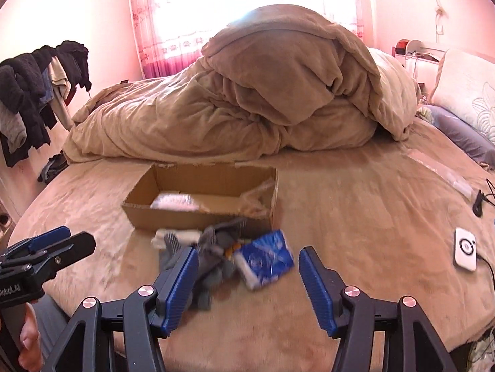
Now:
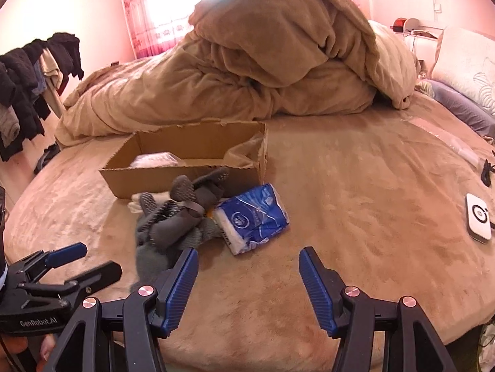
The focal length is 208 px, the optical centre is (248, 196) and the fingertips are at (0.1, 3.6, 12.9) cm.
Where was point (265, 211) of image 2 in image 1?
[276, 254]
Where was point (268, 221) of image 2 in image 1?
[278, 262]
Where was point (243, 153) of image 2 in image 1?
[256, 197]
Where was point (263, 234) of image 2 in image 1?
[273, 272]
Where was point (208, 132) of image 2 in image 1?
[223, 174]
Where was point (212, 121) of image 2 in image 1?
[226, 162]
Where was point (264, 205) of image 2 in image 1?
[275, 248]
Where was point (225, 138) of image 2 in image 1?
[239, 181]
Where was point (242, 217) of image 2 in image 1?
[257, 259]
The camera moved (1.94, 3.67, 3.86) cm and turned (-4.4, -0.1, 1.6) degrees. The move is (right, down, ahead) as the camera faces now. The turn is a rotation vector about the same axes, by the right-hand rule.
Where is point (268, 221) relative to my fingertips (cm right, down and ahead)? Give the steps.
In image 1: (278, 262)
Lens distortion: too large to triangulate
Estimated depth ≈ 22.7 cm
Right of the camera = (x − centre x) × depth / focal length = (268 − 248) × 22.7 / 208 = 2.2 cm
Down from the camera = (y − centre y) × depth / focal length = (221 − 196) × 22.7 / 208 = 2.7 cm
From the fingertips = (right, down, depth) − fingertips = (2.2, 2.7, 22.7) − (0.1, 3.6, 12.9) = (2.1, -0.9, 9.8) cm
Between the fingers? no
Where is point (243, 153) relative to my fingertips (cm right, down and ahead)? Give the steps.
In image 1: (256, 197)
Lens distortion: small
Corrected for the turn = (256, 197) rotated by (4.4, 0.1, -1.6) degrees = (256, 181)
Shift in y = 181 − 153 = 28 px
Pixels from centre = 181 − 196 = -15 px
Depth = (focal length × move down − pixels from centre × move ahead) / shift = (208 × 3.67 − (-15) × 3.86) / 28 = (763.36 − (-57.9)) / 28 = 821.26 / 28 = 29.3 cm
Right of the camera = (x − centre x) × depth / focal length = (243 − 248) × 29.3 / 208 = -0.7 cm
Down from the camera = (y − centre y) × depth / focal length = (153 − 196) × 29.3 / 208 = -6.1 cm
From the fingertips = (right, down, depth) − fingertips = (-0.7, -6.1, 29.3) − (0.1, 3.6, 12.9) = (-0.8, -9.7, 16.4) cm
Between the fingers? no
